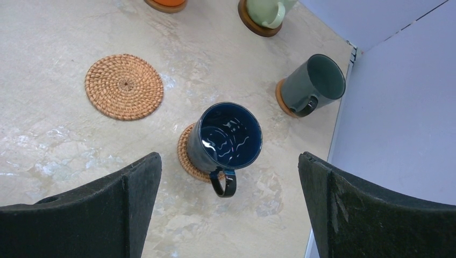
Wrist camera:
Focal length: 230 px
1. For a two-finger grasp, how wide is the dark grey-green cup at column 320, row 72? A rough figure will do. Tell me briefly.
81 millimetres
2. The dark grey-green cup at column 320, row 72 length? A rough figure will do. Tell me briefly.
Around 116 millimetres, longest side.
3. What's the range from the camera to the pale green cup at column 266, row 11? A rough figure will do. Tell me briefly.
457 millimetres, roughly.
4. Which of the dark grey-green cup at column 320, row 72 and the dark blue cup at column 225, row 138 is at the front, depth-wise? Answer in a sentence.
The dark blue cup is closer to the camera.
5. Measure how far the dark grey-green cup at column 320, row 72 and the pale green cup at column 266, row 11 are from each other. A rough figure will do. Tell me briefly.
Estimated: 162 millimetres.
